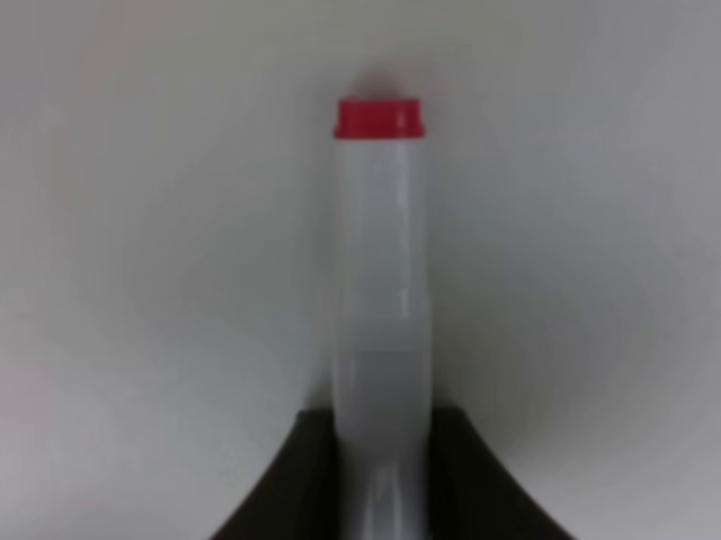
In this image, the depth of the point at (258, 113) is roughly 12 cm.
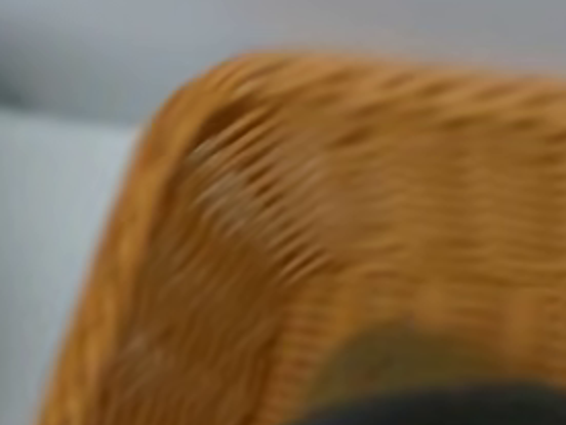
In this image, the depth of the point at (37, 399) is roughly 37 cm.
